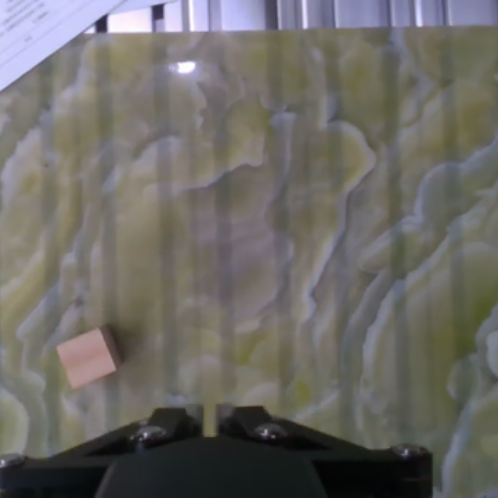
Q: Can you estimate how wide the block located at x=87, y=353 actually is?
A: Roughly 3.4 centimeters
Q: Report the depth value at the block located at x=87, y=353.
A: Roughly 40.0 centimeters
